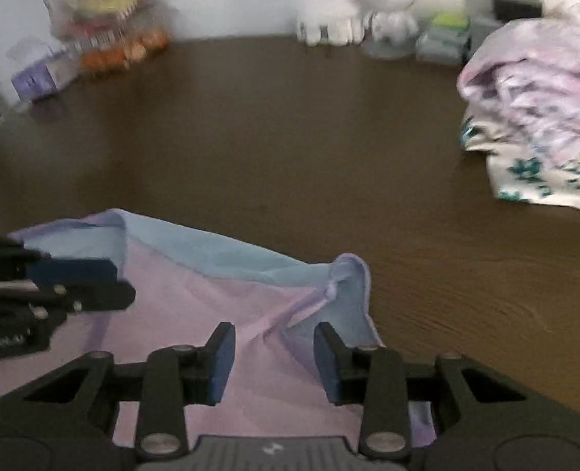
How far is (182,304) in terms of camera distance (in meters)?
0.23

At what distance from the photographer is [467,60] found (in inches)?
14.86

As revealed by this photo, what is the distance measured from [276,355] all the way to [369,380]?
0.13 m

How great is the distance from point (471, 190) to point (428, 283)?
89 millimetres

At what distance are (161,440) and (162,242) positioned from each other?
22.8 centimetres

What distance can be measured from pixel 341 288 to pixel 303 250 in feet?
0.15

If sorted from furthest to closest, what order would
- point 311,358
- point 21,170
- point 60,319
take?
point 21,170 > point 311,358 > point 60,319

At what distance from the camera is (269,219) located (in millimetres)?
275

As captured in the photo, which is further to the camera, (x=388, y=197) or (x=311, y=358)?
(x=388, y=197)

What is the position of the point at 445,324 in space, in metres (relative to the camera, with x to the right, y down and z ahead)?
(0.085, 0.048, 0.195)

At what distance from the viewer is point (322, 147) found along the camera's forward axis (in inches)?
12.67

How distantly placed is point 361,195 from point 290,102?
16.5cm

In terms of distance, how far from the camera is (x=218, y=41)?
1.963 feet

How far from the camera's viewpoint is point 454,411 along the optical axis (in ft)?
0.21

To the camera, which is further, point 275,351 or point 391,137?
point 391,137

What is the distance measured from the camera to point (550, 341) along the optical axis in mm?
171

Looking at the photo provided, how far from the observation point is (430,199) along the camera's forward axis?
25.9 cm

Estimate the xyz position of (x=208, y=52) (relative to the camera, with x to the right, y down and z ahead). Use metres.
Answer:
(-0.129, -0.295, 0.563)

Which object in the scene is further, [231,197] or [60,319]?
[231,197]

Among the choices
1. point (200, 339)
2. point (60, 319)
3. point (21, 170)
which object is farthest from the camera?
point (21, 170)

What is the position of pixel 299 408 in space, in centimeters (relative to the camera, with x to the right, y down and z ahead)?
(0.5, 8.6, 17.7)

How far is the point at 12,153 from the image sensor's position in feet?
1.65

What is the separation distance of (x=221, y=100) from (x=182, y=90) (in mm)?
88
